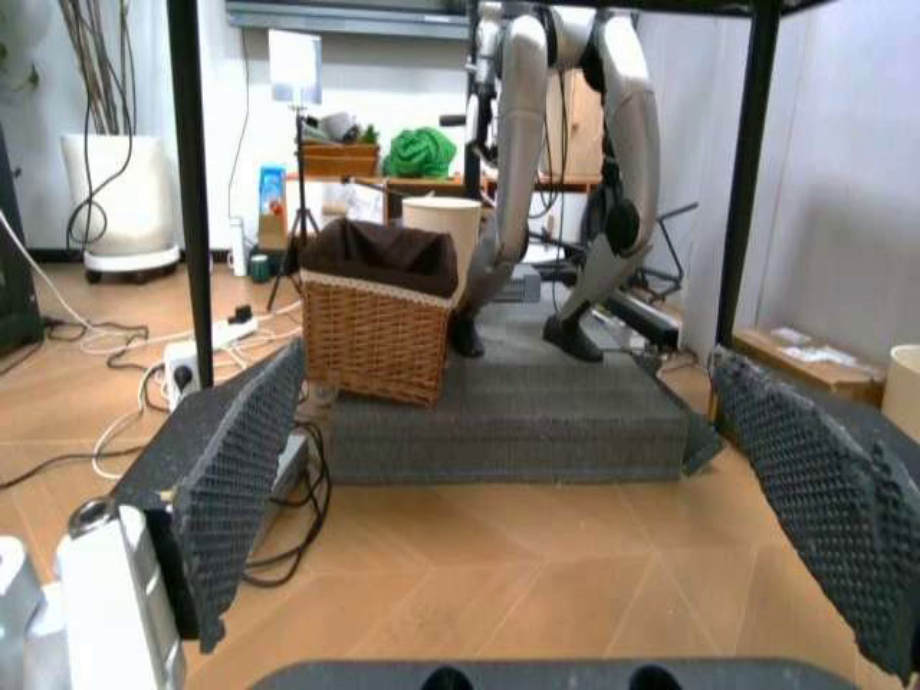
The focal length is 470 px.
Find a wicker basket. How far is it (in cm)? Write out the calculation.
Position in the image: (375, 337)
Edge pixels: (304, 327), (444, 352)
Apparent size = √((444 - 304)² + (352 - 327)²) = 142 px
True size ≈ 29.2 cm
Distance = focal length · true size / apparent size = 470 · 29.2 / 142 = 96.6 cm
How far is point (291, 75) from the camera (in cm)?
191.0
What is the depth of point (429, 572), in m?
0.79
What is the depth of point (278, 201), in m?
2.32
